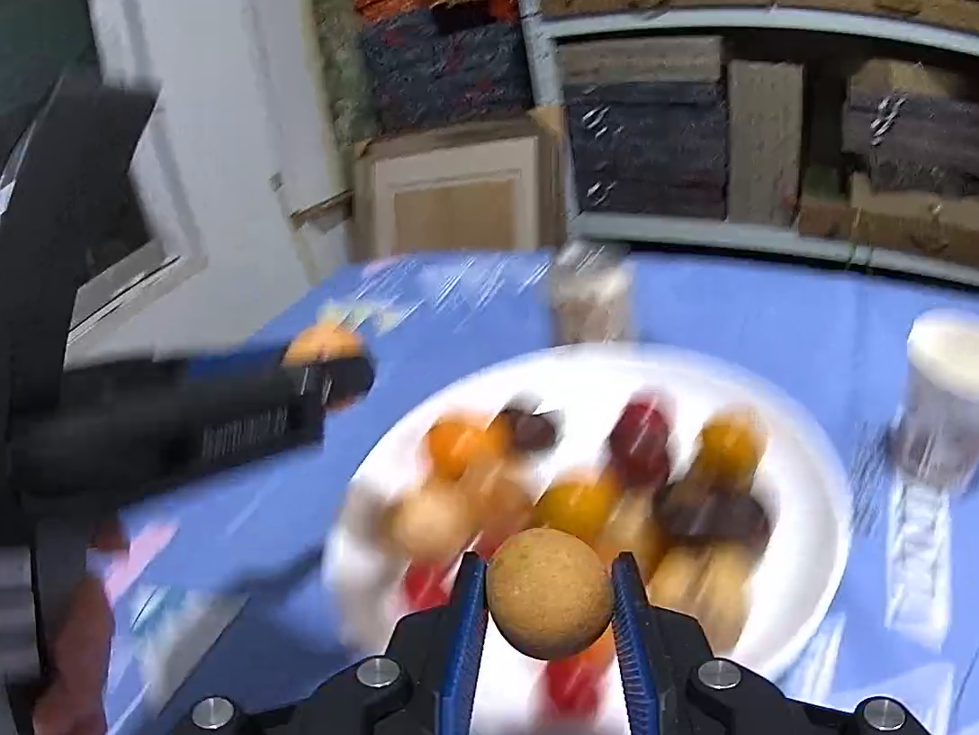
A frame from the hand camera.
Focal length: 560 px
Input: Planning a pinch grasp on the small round tan fruit: how wide is it?
Output: ~2.6 cm.
Input: please estimate depth for the small round tan fruit
Output: ~10.8 cm.
